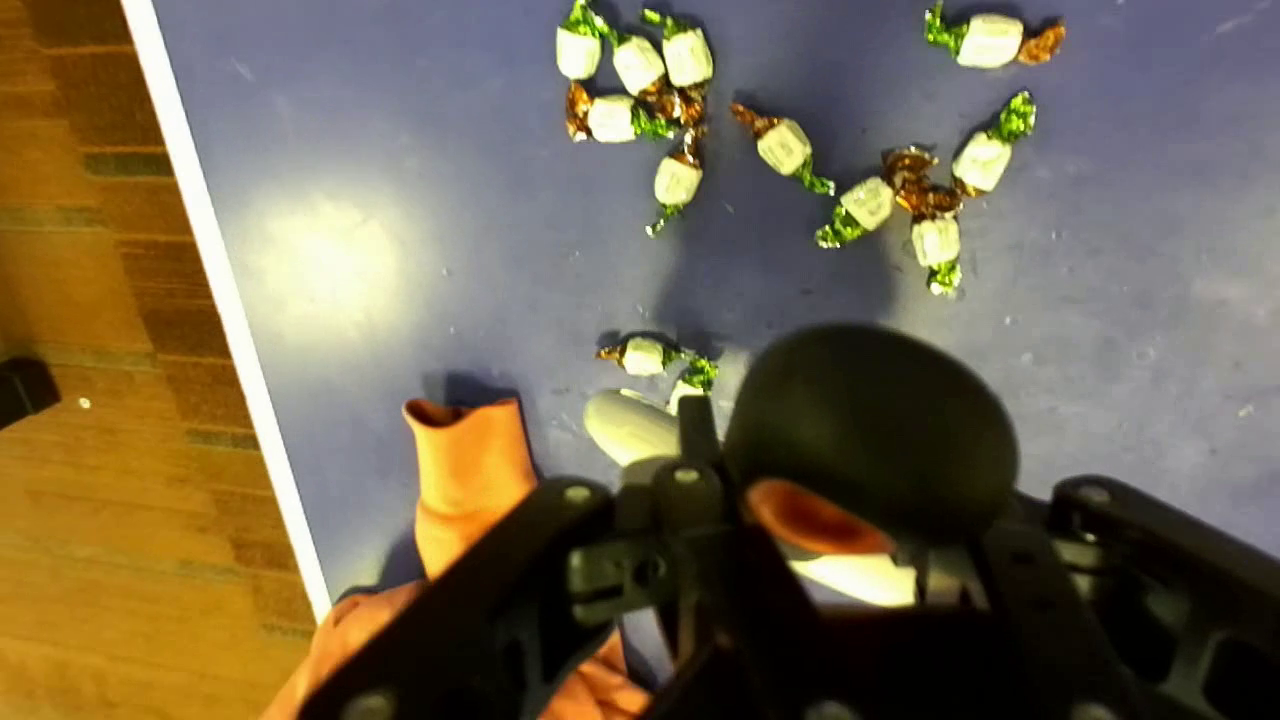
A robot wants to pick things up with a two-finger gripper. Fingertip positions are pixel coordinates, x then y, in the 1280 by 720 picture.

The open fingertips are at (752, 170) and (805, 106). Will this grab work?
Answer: Yes

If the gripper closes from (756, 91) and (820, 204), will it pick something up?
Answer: No

